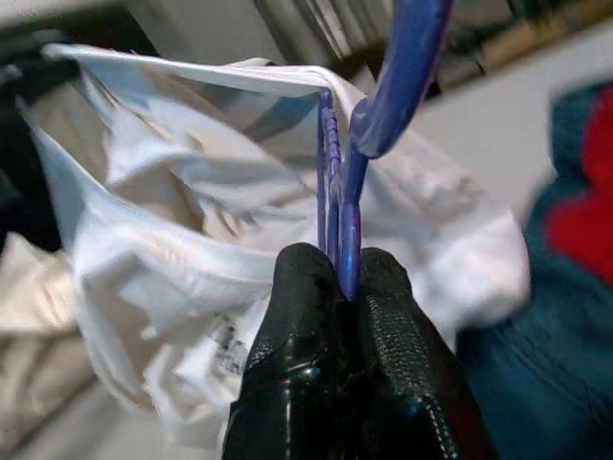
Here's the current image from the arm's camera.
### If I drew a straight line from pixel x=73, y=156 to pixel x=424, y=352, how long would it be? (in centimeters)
26.5

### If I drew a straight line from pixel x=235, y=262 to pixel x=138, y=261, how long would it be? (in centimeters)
6.1

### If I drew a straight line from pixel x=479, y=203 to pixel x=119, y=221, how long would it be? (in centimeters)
21.8

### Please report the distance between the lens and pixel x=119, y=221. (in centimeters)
23.8

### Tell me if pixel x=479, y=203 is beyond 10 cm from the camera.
yes

